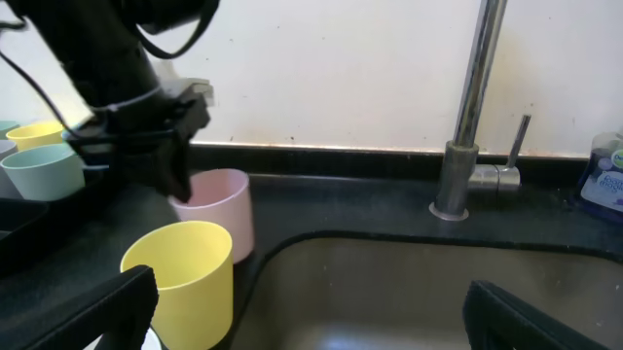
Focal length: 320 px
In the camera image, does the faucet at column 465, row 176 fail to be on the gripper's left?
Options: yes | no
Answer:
yes
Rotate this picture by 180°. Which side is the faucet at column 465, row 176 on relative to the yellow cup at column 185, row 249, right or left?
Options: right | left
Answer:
left
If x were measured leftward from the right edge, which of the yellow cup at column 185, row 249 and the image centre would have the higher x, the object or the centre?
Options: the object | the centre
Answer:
the object
